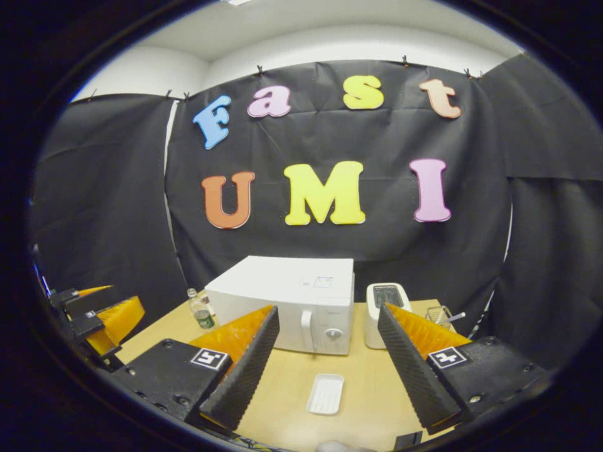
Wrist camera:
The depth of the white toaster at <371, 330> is 46.7cm.
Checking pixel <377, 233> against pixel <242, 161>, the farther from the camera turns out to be pixel <242, 161>.
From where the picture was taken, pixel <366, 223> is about 83.9cm away.
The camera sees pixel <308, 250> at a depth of 92.7cm.
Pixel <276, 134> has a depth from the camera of 89.7cm.
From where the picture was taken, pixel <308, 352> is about 49.3cm away.
